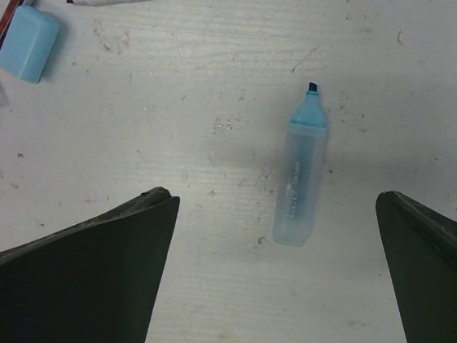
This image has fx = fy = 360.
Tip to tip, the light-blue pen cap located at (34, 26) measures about 0.041 metres.
